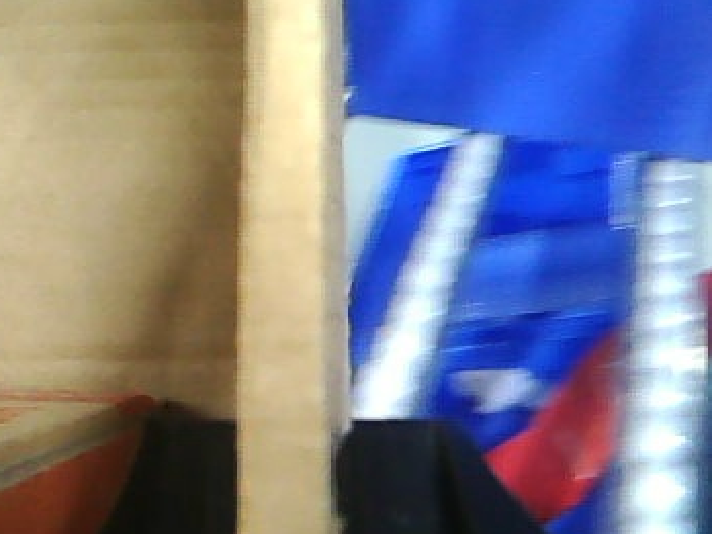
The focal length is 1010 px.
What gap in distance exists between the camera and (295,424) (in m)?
0.080

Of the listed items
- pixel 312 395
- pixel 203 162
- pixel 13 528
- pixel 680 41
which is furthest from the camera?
pixel 680 41

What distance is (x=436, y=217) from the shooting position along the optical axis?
76.4cm

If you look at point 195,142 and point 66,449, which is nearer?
point 66,449

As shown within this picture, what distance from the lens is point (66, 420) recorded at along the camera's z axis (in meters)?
0.209

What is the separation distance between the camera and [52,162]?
0.855 ft

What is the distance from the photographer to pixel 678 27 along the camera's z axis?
26.55 inches

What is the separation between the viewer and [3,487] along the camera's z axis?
0.514 ft

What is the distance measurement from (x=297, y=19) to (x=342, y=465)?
4.2cm

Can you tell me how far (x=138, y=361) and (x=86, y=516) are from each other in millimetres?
73

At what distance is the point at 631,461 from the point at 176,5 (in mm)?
352

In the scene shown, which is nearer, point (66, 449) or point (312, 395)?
point (312, 395)

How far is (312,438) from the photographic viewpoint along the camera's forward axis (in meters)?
0.080

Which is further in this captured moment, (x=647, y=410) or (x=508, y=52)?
(x=508, y=52)

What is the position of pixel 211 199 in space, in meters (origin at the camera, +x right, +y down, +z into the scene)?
(-0.037, -0.017, 0.259)

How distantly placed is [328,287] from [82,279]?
0.622ft

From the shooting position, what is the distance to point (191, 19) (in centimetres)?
26.1

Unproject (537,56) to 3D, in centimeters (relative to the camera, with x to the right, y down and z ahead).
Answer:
(12.8, -14.9, 72.0)

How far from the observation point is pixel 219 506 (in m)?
0.094

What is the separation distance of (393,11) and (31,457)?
0.598 meters

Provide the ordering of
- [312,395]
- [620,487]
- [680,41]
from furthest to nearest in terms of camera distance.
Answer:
1. [680,41]
2. [620,487]
3. [312,395]

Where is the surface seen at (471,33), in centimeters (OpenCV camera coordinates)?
(8.2, -16.6, 72.1)

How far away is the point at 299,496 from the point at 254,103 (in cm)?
3.3
